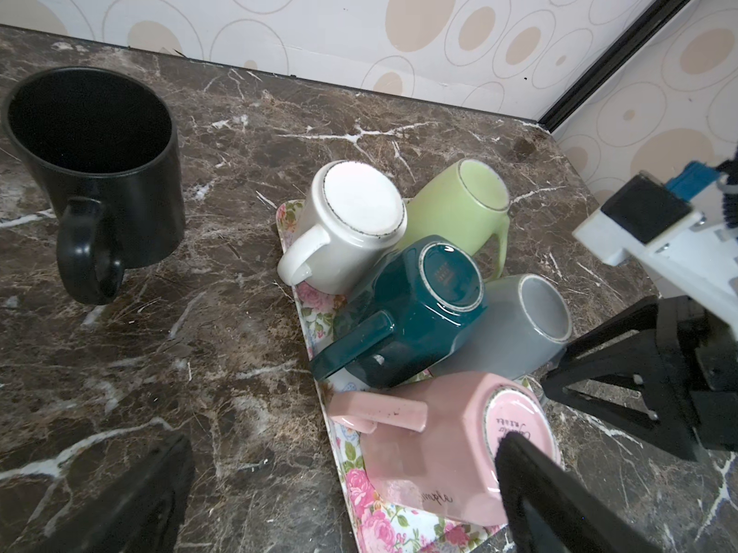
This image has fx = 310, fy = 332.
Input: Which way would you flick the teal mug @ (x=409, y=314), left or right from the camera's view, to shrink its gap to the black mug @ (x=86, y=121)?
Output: left
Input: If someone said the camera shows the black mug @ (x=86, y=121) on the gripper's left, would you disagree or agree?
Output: agree
